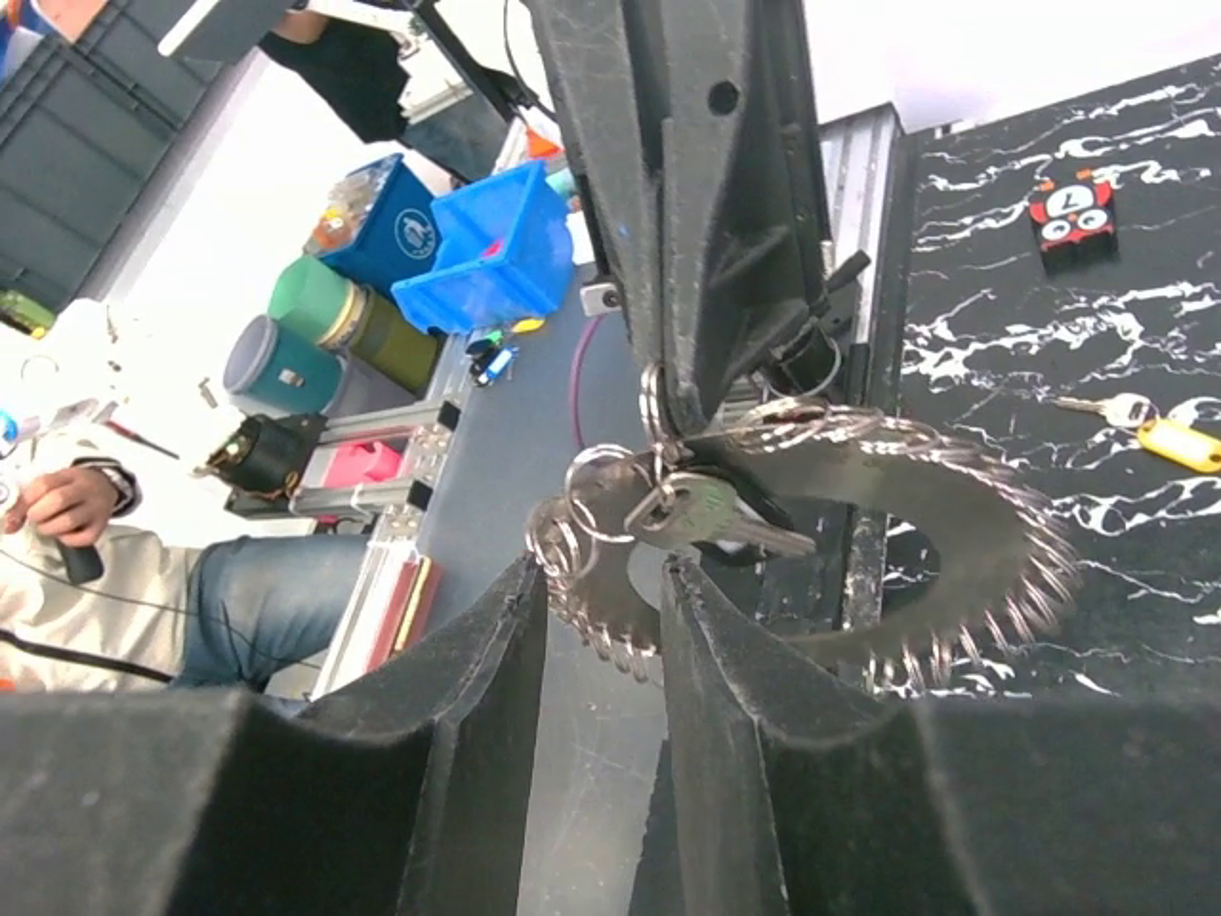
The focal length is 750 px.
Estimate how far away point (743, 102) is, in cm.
17.5
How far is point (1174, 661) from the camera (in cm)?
40.8
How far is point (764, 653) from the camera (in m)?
0.091
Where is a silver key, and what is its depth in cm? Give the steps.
Pixel: (693, 506)
Opposite edges: (718, 541), (722, 480)
Apparent size = sqrt((722 - 718)^2 + (541 - 480)^2) = 61 px
Physical size ≈ 1.4 cm
Depth = focal length * physical size / apparent size = 750 * 1.4 / 61 = 17.2 cm
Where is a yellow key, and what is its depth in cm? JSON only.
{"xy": [1172, 439], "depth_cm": 45.4}
